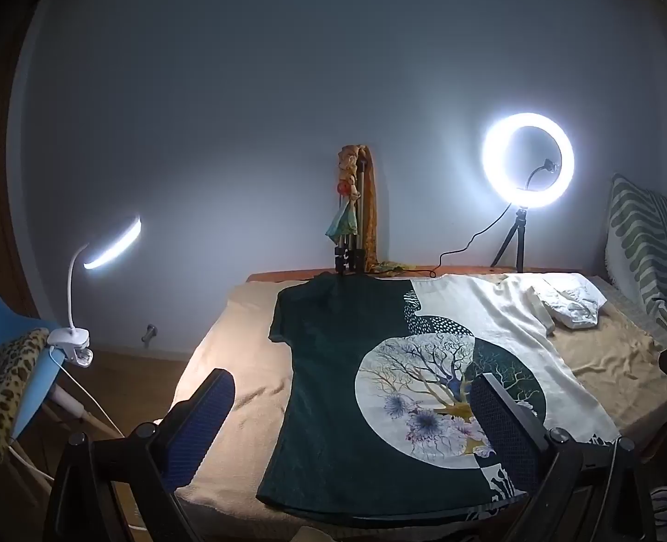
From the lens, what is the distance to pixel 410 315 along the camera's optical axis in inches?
21.27

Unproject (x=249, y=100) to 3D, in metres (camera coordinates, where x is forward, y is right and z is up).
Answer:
(0.610, -0.217, 0.435)

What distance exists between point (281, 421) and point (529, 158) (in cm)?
83.3

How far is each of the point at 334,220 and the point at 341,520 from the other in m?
0.596

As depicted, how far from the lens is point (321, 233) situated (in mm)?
751

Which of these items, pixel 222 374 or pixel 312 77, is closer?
pixel 222 374

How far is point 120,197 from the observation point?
0.694m

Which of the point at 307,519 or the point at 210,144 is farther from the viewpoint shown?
the point at 210,144

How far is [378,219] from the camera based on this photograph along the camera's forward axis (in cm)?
73.6

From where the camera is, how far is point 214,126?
634 mm

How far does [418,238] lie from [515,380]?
1.583 ft

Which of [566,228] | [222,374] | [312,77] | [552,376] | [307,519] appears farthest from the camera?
[566,228]

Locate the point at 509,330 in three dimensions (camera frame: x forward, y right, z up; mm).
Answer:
(468, 340, -112)

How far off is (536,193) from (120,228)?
4.055 ft

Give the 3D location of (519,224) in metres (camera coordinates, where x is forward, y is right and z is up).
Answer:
(0.670, 0.516, 0.140)

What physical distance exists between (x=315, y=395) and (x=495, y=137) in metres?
0.680

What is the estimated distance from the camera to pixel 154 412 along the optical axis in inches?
27.85

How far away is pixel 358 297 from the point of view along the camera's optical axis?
60.3 cm

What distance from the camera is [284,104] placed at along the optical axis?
61.7 centimetres

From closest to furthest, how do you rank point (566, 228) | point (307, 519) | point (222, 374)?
point (222, 374), point (307, 519), point (566, 228)

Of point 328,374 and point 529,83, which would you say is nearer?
point 328,374

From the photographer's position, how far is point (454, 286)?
643mm

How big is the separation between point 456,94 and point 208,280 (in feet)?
2.858
